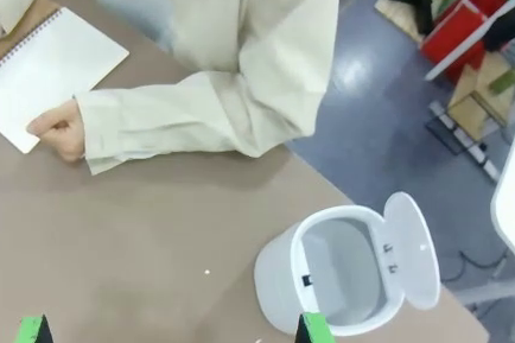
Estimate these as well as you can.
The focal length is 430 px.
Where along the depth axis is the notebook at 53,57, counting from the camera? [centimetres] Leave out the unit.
55.9

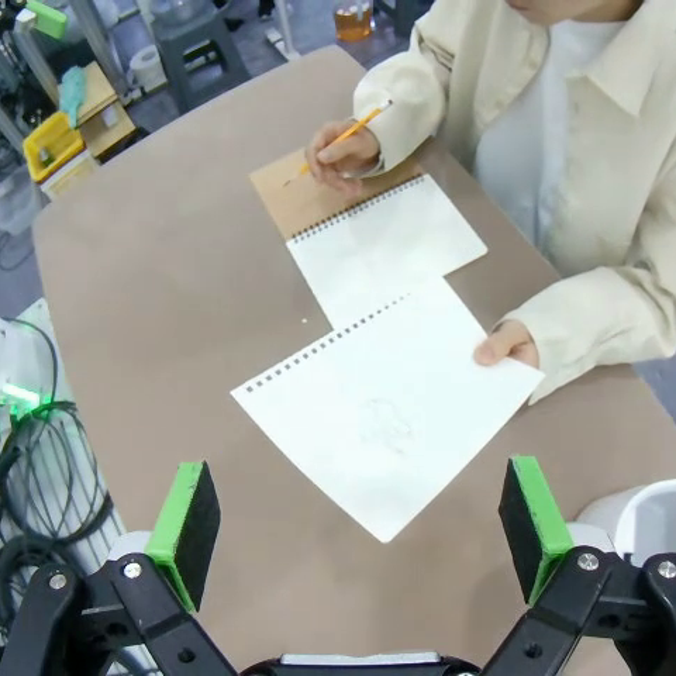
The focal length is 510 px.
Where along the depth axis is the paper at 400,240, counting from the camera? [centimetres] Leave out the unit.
61.6

